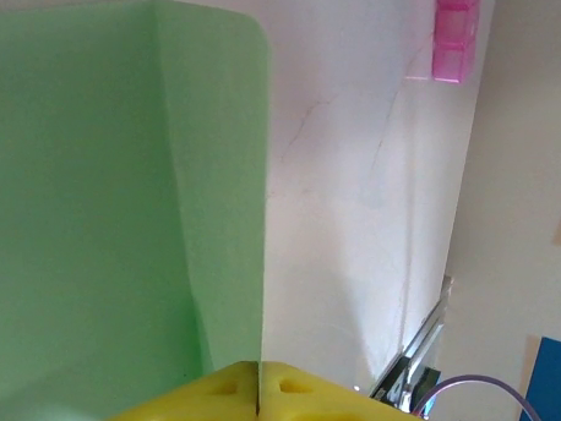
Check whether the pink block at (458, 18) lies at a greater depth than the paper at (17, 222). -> yep
